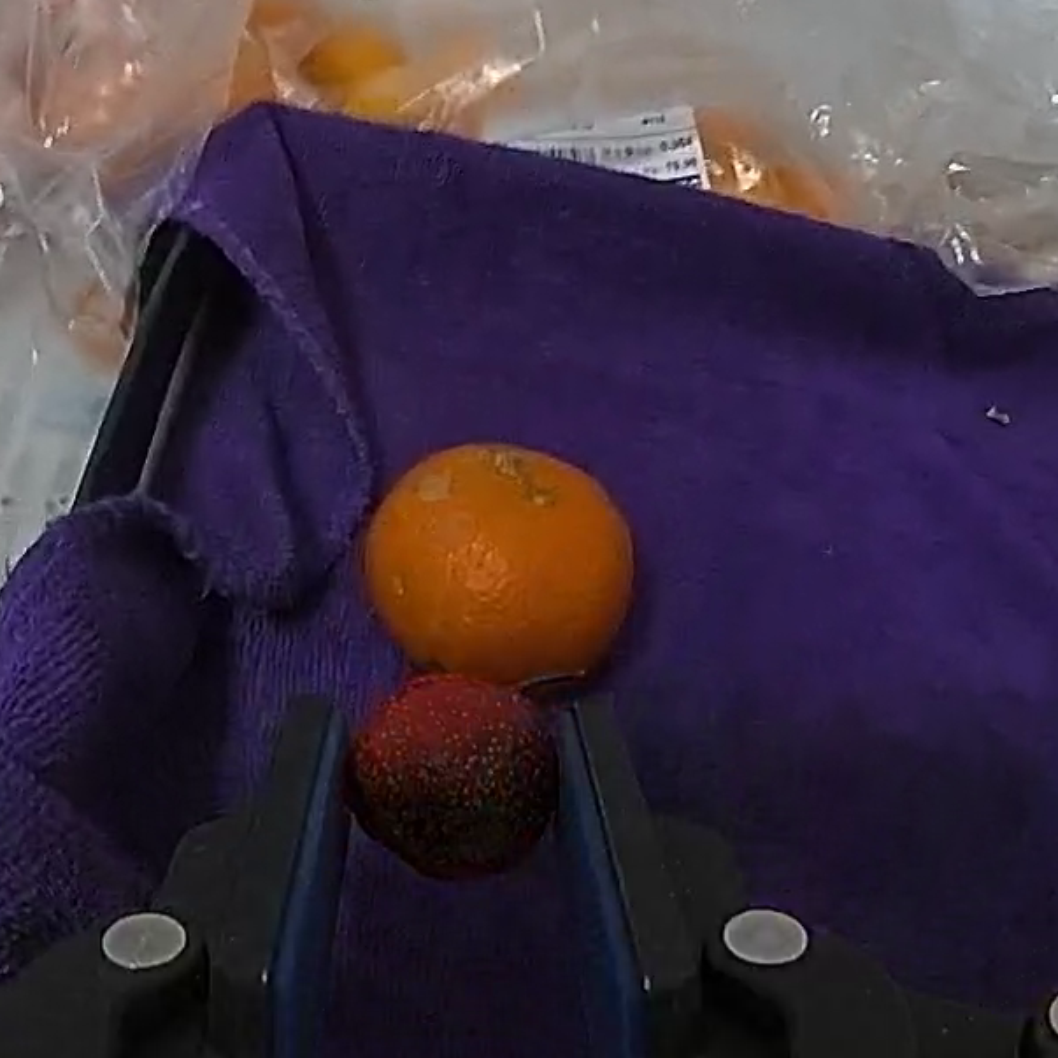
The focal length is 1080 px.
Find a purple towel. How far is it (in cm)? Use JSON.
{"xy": [816, 506], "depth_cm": 22.0}
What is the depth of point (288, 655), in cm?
16.3
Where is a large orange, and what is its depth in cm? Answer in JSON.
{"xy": [497, 562], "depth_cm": 15.3}
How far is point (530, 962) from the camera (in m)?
0.133
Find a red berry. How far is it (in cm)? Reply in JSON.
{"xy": [455, 774], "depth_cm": 11.1}
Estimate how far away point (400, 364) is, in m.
0.225
